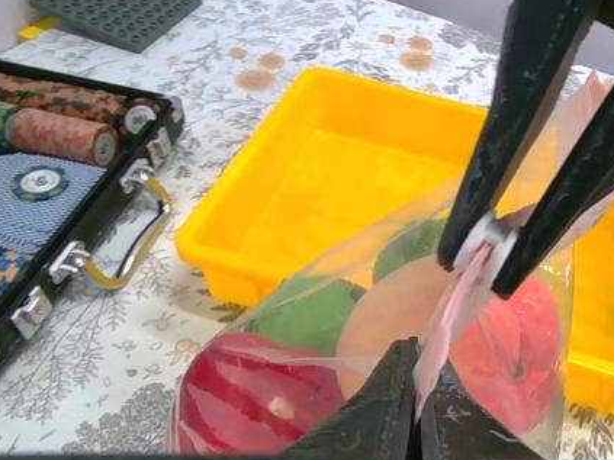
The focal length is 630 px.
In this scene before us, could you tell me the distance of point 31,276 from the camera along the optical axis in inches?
17.69

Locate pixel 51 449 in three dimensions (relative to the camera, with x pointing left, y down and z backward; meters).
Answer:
(0.151, 0.133, -0.400)

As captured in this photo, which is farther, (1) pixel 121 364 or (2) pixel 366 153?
(2) pixel 366 153

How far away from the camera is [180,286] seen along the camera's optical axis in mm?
489

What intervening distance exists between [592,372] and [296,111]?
33.7 cm

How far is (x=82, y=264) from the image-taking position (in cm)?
46.4

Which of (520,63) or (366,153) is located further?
(366,153)

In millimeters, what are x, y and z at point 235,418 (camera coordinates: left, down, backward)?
(22, 60, -202)

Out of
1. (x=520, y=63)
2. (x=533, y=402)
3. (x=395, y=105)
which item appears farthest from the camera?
(x=395, y=105)

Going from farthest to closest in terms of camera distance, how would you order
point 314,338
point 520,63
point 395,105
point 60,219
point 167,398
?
point 395,105, point 60,219, point 167,398, point 314,338, point 520,63

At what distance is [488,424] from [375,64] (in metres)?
0.657

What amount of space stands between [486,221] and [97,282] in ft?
1.269

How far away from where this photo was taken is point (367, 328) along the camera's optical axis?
183mm

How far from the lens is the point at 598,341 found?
1.435 feet

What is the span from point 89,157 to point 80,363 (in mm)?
180

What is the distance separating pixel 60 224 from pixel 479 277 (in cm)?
42.7

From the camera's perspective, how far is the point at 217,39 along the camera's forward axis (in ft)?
2.428

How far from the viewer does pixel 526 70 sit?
115 millimetres

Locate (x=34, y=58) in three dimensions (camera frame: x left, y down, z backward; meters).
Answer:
(0.270, -0.172, -0.708)

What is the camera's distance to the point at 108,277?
1.628 feet

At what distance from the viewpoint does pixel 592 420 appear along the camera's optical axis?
394 mm

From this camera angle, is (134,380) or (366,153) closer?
(134,380)
